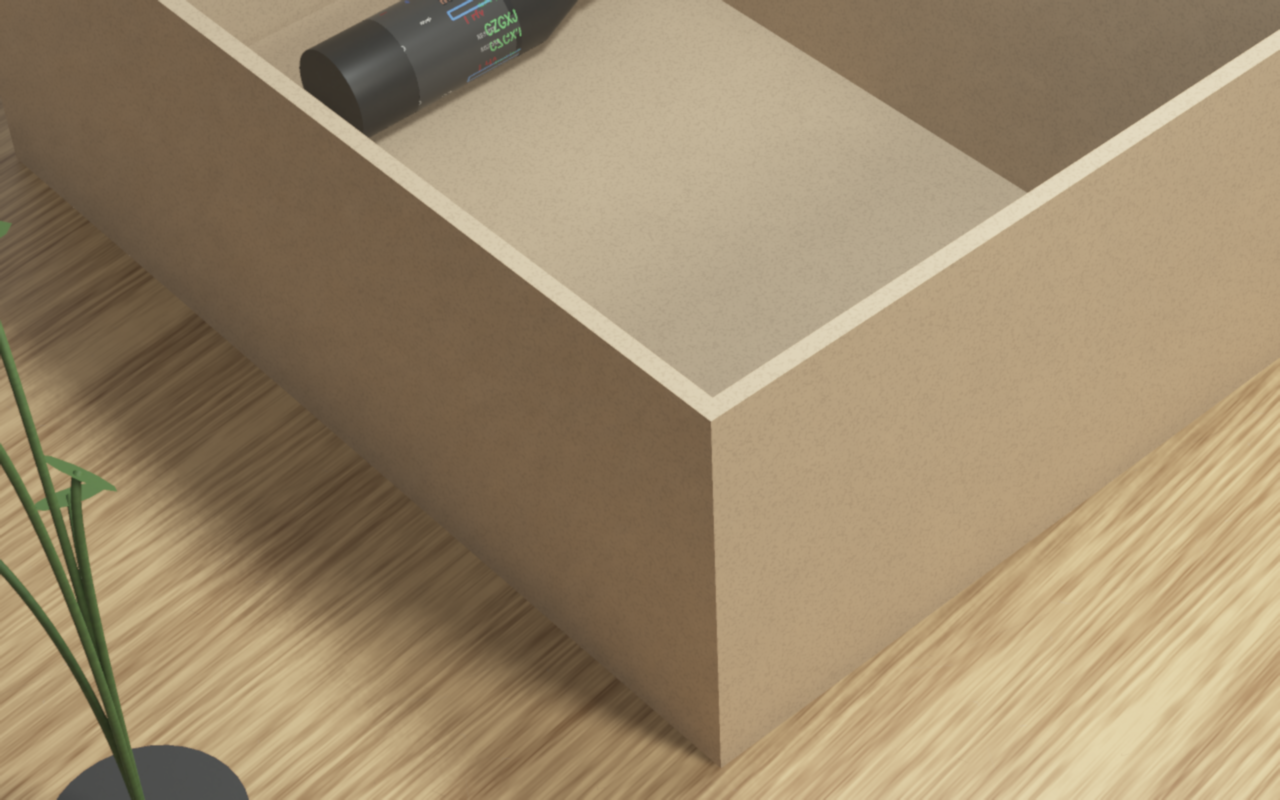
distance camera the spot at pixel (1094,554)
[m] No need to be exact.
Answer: 1.3 meters
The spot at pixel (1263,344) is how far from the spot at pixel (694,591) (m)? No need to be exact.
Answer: 0.4 meters
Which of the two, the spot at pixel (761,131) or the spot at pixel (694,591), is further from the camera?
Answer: the spot at pixel (761,131)
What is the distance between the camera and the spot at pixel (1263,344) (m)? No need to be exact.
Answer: 1.4 meters
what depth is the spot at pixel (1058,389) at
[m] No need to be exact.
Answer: 1.2 meters
